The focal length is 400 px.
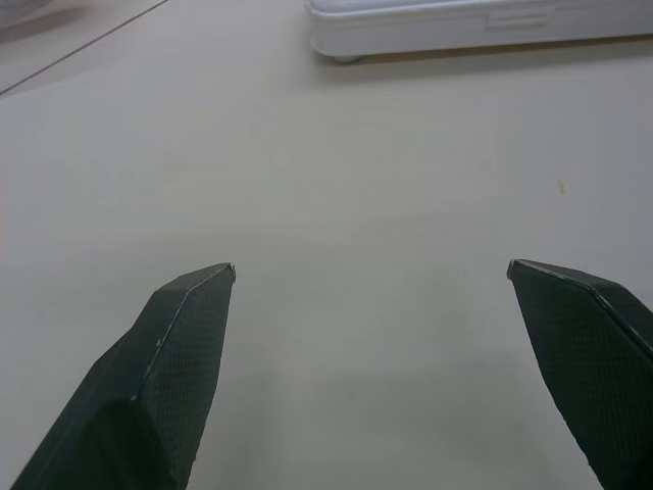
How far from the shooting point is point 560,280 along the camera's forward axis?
0.260ft

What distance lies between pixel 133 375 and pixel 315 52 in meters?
0.208

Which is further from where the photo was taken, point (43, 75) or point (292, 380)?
point (43, 75)

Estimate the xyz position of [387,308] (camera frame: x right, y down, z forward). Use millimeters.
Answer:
(17, 18, 115)

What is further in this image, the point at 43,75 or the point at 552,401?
the point at 43,75

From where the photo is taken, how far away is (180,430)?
0.212 ft

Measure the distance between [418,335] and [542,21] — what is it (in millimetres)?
174

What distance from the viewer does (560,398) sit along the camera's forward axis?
3.03 inches

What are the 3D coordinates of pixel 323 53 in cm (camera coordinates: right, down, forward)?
(-0.1, -10.0, 20.6)

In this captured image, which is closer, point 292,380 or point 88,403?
point 88,403

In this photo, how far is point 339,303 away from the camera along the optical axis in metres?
0.119

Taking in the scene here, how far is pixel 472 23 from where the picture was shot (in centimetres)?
19.0

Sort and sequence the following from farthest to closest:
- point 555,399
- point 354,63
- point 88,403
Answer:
point 354,63 → point 555,399 → point 88,403

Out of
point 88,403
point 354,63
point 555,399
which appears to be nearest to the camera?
point 88,403

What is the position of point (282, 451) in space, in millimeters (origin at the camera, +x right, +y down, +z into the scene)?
(-10, 48, 92)

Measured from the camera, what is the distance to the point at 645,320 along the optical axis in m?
0.064

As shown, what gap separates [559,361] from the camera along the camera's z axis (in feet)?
0.252

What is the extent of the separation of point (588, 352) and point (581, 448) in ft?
0.065

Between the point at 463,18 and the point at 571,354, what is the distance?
0.173 metres

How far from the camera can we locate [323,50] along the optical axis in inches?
8.00

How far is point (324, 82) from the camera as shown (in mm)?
204

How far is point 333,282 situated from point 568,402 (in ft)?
0.224

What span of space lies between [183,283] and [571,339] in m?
0.074
